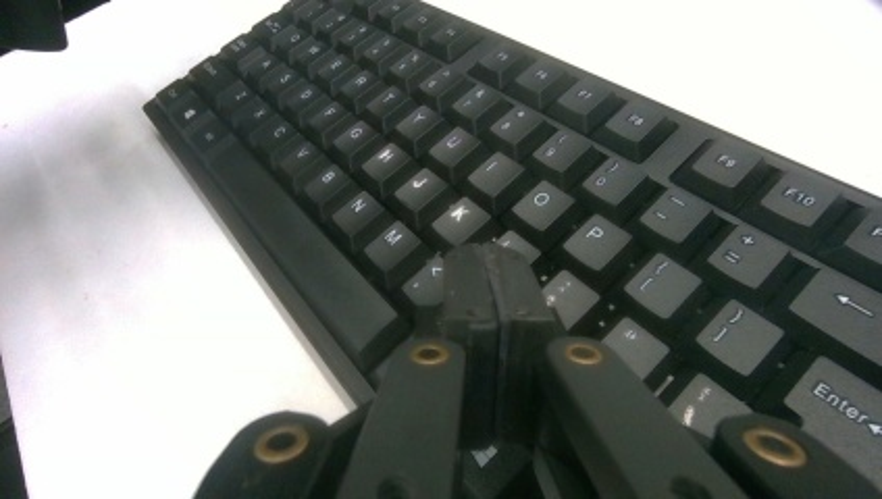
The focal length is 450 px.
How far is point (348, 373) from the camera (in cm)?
12.1
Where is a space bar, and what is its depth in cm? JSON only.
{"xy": [358, 317], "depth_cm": 12.5}
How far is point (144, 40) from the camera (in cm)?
28.8
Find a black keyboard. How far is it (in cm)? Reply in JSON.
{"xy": [383, 140], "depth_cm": 16.0}
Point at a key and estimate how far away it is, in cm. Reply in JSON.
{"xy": [835, 400], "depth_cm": 8.9}
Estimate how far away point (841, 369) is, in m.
0.091
